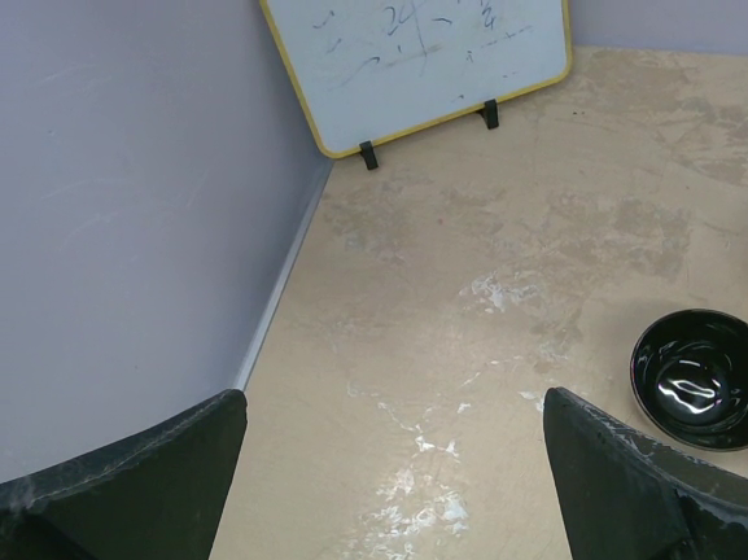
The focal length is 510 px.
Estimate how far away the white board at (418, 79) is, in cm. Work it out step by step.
Real size ~ 29.7 cm
Edge pixels: (292, 79), (561, 79)
Size in pixels = 561 - 292 = 269 px
Distance = focal length * real size / size in pixels = 510 * 29.7 / 269 = 56.3 cm
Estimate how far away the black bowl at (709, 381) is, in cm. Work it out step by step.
Real size ~ 10.7 cm
Edge pixels: (709, 311), (709, 449)
Size in pixels = 449 - 311 = 138 px
Distance = focal length * real size / size in pixels = 510 * 10.7 / 138 = 39.5 cm
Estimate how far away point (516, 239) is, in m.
0.518
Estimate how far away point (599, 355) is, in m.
0.459
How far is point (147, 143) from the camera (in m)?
0.392
